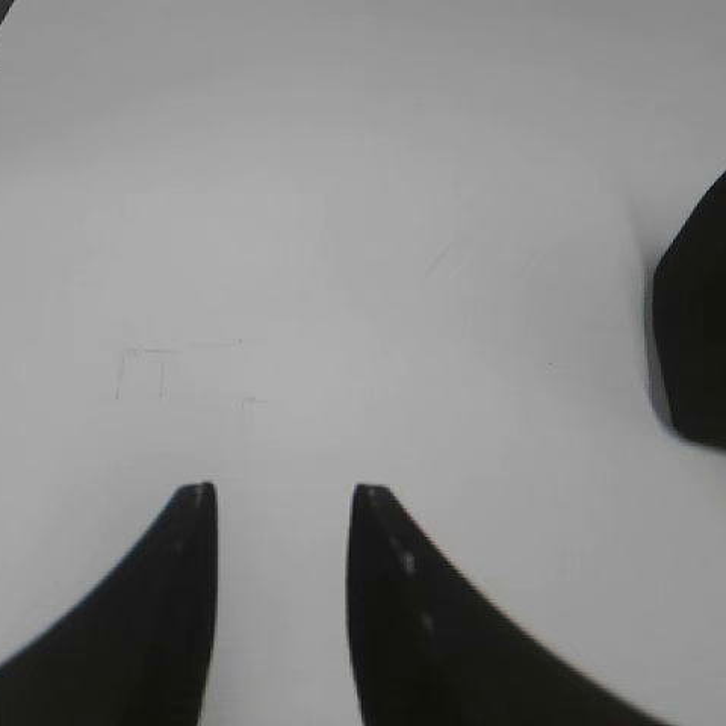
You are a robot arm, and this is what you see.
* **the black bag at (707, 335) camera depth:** 15.2 in
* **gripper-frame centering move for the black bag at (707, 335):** Right by 8.7 in and down by 2.3 in
